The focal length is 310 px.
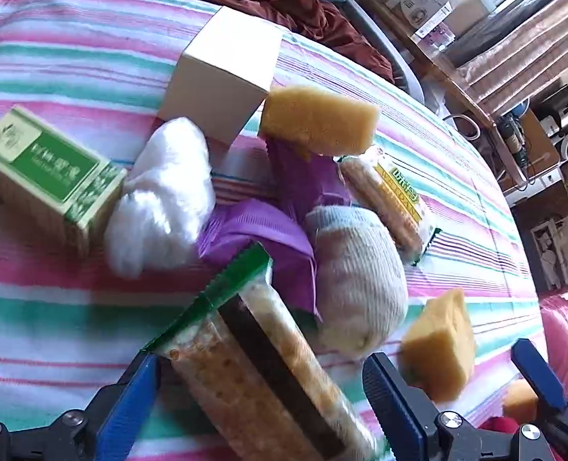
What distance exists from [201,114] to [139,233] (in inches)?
3.59

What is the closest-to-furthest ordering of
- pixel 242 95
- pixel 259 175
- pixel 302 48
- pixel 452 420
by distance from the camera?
pixel 452 420, pixel 242 95, pixel 259 175, pixel 302 48

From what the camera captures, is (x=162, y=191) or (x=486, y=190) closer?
(x=162, y=191)

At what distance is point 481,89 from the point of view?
46.84 inches

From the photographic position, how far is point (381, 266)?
0.483 feet

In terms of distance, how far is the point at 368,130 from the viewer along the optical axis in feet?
0.55

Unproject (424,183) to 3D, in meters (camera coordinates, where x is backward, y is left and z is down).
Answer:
(-0.319, -0.157, -0.056)

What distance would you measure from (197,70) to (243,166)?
67 mm

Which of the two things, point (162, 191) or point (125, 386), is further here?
point (162, 191)

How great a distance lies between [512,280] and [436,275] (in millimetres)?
270

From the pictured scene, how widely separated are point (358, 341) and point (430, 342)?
7.6 cm

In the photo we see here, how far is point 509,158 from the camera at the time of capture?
49.72 inches

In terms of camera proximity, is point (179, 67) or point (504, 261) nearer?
point (179, 67)

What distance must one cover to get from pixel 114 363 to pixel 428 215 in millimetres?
253

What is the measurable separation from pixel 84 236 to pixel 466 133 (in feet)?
3.92

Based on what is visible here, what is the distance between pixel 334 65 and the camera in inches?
13.26

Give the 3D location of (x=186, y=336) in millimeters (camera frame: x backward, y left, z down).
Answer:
(-103, 35, 38)

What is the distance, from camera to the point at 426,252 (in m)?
0.26

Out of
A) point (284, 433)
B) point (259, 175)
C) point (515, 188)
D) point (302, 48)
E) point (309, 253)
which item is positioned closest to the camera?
point (284, 433)

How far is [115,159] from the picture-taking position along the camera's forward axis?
14.0 cm

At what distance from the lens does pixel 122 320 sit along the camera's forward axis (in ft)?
0.36

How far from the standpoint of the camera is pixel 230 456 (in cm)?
10.5

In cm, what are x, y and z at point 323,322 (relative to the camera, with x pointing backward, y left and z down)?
(-14.2, -1.9, 4.4)
